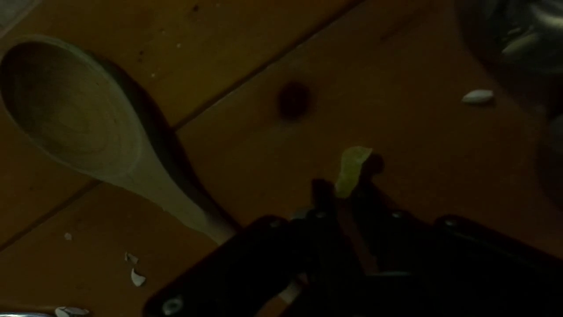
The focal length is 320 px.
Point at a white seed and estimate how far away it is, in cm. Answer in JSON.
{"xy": [477, 97], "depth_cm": 14.8}
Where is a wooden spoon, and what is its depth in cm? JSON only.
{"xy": [115, 147], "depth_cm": 16.2}
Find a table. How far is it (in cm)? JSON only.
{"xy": [246, 136], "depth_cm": 16.4}
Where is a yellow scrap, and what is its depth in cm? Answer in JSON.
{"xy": [351, 170], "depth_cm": 16.2}
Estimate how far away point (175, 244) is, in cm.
18.7
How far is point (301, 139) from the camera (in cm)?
16.2
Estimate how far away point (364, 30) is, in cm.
14.4
